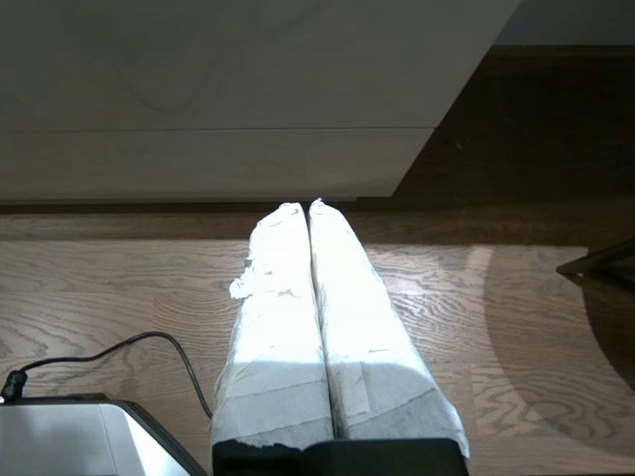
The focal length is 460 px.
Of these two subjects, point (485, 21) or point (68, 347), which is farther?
point (68, 347)

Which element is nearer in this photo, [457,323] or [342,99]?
[342,99]

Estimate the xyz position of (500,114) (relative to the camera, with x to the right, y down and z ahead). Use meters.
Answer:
(0.387, -0.264, 1.033)

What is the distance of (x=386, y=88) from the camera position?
54.6 cm

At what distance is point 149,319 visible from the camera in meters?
0.848

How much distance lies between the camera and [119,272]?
2.853 feet

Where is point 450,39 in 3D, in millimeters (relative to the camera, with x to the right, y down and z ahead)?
(131, -197, 477)

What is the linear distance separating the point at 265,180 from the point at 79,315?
0.448 meters

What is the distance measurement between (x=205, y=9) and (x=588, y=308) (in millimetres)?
868

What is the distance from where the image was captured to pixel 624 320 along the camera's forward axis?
0.929 meters

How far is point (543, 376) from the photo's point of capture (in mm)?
885

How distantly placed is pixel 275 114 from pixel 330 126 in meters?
0.079

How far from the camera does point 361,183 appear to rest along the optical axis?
80.6cm

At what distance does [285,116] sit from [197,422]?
1.836 feet

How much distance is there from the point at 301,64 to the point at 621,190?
81.1 cm

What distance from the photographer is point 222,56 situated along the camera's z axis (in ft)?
1.607

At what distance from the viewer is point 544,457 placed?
2.772 feet

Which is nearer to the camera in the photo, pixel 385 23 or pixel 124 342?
pixel 385 23

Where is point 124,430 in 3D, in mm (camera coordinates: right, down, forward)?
(-249, 249, 565)

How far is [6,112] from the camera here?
21.44 inches

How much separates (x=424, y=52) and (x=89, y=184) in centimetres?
57.0
